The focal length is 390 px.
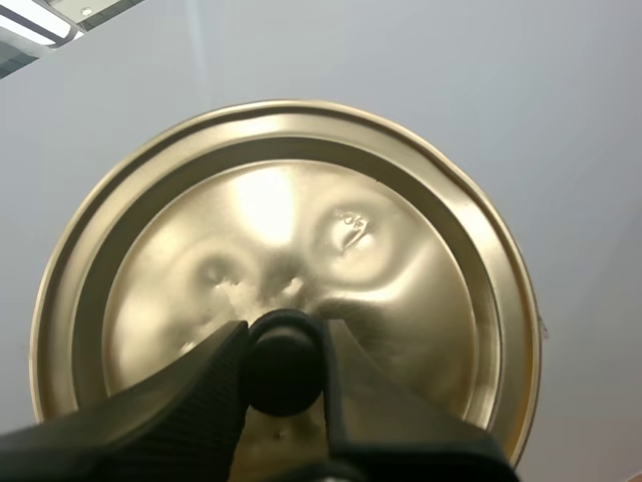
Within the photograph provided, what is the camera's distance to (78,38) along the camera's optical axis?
385 millimetres

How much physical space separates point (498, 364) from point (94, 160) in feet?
1.395

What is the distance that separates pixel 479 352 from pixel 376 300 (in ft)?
0.137

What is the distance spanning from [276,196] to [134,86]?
0.340 meters

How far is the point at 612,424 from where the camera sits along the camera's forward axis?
0.524 metres

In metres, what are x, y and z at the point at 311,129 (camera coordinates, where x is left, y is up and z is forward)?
(0.005, 0.038, 0.138)

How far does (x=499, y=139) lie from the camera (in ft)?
1.342

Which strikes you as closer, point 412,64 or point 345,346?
point 345,346

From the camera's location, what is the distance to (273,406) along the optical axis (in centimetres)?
11.6

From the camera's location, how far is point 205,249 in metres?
0.142

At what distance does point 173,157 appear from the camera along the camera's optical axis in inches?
5.43

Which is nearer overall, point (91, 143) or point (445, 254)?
point (445, 254)

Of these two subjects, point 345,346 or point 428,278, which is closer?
point 345,346

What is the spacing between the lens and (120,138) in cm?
40.4

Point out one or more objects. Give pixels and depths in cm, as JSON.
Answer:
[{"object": "lid", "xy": [381, 261], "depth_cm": 14.2}]

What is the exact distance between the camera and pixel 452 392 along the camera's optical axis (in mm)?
140

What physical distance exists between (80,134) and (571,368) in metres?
0.631

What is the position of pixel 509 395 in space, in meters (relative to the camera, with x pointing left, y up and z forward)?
(-0.062, -0.054, 0.132)
